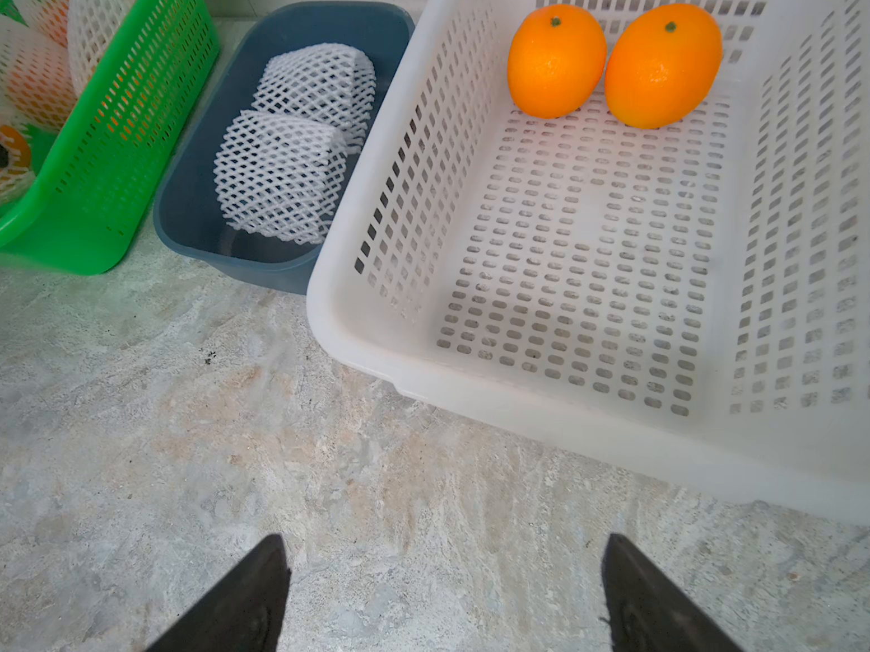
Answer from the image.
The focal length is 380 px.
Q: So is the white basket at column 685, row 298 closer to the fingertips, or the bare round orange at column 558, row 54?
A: Closest is the white basket.
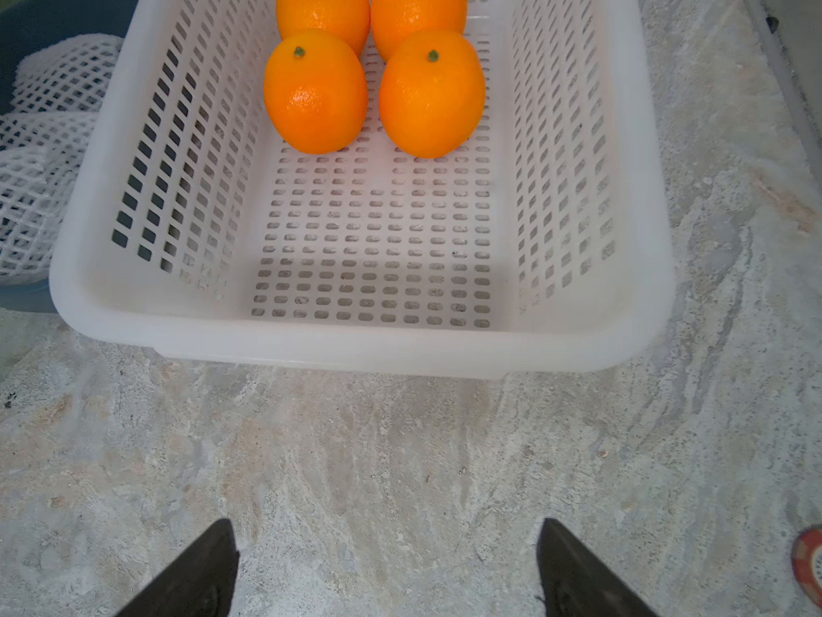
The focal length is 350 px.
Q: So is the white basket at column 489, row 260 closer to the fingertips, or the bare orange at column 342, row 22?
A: Closest is the white basket.
